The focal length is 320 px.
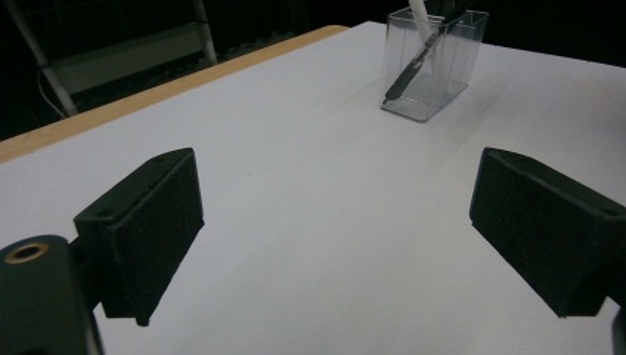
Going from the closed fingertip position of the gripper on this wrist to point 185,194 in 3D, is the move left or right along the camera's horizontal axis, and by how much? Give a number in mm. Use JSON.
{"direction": "left", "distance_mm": 44}

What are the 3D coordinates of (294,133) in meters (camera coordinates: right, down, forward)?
(-0.020, -0.047, 0.345)

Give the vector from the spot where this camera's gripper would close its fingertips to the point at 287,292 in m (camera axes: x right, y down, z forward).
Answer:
(-0.026, 0.070, 0.091)

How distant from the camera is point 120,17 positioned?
1.75 metres

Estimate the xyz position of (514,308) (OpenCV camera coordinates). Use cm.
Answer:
(11.8, 7.6, 18.6)

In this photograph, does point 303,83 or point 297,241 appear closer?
point 297,241

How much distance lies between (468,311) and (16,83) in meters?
1.87

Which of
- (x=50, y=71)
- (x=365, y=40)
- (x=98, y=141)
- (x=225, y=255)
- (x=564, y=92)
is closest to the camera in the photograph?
(x=225, y=255)

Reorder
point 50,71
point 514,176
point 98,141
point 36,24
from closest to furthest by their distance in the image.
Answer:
1. point 514,176
2. point 98,141
3. point 50,71
4. point 36,24

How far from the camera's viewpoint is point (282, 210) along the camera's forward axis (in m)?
0.26

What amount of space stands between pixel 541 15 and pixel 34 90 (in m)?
1.87

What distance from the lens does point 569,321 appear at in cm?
17.9

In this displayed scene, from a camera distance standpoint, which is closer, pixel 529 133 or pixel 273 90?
pixel 529 133

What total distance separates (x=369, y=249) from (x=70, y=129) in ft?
1.35

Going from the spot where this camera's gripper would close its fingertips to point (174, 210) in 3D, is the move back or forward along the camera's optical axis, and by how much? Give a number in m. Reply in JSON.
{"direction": "back", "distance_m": 0.031}

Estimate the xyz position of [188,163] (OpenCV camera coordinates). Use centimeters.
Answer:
(-3.4, -0.4, 8.6)

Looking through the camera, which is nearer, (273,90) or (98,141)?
(98,141)

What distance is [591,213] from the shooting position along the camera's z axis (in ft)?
0.21

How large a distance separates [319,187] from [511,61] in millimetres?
389

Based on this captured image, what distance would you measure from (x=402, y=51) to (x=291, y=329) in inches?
10.78

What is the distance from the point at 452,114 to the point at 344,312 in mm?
268

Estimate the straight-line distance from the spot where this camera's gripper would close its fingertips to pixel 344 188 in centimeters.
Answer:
16.4

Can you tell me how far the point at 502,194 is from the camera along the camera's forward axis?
3.42 inches

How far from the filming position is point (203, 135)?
350 millimetres

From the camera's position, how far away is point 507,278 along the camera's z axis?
0.658ft

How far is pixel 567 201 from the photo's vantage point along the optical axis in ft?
0.23

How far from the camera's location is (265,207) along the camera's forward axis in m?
0.26
